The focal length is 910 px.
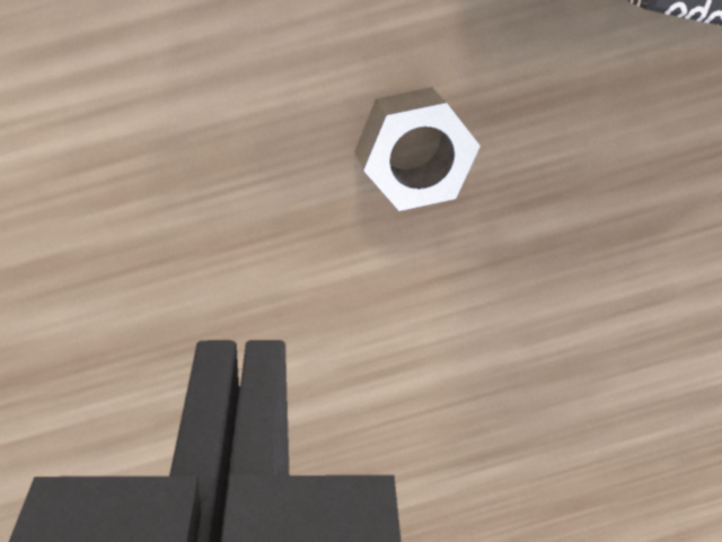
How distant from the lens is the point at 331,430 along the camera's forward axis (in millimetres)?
278

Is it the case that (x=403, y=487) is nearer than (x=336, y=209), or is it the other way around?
(x=336, y=209)

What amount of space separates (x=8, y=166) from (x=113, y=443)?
90mm

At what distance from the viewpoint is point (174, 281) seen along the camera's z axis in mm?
244

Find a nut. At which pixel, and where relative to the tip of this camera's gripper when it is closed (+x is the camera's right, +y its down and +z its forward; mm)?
(429, 175), offset (32, -43, 119)

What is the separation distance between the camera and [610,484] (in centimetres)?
31.2

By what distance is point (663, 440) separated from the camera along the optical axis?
12.06 inches

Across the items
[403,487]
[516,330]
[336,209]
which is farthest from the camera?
[403,487]

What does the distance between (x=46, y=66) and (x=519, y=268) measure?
0.14m

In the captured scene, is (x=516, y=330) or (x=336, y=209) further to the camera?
(x=516, y=330)

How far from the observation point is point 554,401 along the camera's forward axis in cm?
28.9

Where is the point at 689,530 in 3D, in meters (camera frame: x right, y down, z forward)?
(0.117, 0.092, 0.330)

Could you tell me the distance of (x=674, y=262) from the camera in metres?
0.27

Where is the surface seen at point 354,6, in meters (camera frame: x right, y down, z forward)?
(-0.002, -0.064, 0.218)

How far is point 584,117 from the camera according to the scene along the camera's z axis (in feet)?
0.80

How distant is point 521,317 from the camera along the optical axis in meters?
0.27

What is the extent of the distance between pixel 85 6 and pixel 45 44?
0.01 meters

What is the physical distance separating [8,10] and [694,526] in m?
0.28
